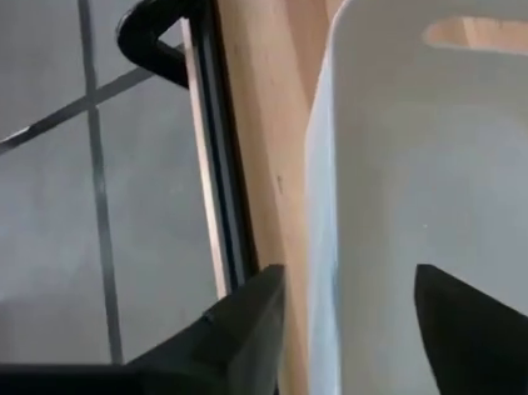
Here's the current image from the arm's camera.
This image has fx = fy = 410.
* **gripper lateral delta to the white basket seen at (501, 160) (m):** 0.083 to the right
* **the white basket up/down from approach axis (gripper frame) (m):** 0.011 up
* **lens-to-white basket distance (m):** 0.207
